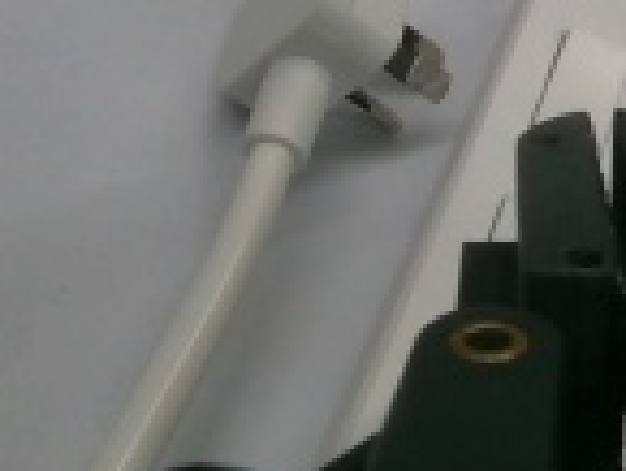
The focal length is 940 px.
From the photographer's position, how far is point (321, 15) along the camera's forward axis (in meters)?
0.15

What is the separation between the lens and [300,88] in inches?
6.10

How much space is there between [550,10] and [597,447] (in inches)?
4.62

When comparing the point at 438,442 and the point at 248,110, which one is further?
the point at 248,110

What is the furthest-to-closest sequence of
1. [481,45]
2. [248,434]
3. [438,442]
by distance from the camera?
[481,45], [248,434], [438,442]

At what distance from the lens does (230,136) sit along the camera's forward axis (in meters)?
0.18

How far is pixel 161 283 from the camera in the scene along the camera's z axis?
159 millimetres

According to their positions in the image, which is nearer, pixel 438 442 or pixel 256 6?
pixel 438 442

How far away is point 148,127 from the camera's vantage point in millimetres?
174

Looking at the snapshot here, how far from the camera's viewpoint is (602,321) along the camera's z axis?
0.247 feet

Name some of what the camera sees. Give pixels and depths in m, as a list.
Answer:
- white three-pin plug (330, 10): 0.151 m

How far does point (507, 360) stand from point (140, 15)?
138mm

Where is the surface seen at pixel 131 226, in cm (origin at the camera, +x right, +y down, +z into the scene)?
(-2.9, -0.2, 16.3)

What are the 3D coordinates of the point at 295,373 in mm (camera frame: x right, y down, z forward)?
(-2, 22, 156)

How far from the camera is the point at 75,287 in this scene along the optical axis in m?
0.16

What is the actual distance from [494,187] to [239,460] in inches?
2.23

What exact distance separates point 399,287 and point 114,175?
5.4cm

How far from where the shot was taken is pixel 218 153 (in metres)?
0.17
